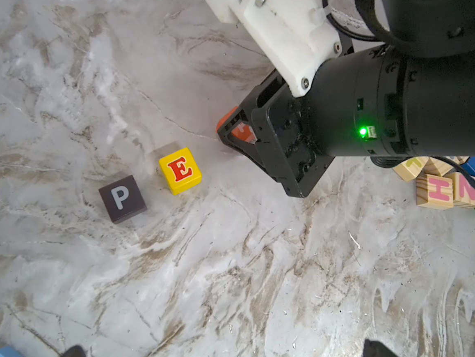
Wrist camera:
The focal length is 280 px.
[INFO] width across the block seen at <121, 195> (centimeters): 3
